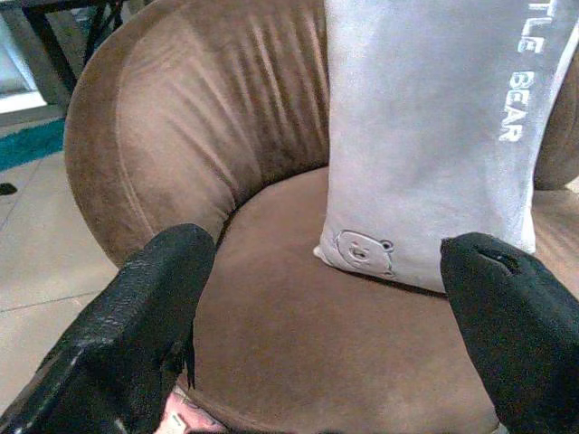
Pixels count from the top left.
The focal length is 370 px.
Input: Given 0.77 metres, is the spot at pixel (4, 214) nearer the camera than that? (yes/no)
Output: No.
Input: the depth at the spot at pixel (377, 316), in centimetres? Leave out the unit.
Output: 50.2
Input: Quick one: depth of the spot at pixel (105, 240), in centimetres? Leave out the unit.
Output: 51.2
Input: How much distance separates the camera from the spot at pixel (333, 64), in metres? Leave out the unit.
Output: 0.430
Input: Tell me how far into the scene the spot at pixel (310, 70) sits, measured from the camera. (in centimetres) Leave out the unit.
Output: 69.4
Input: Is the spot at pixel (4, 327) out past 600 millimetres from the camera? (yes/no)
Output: Yes.
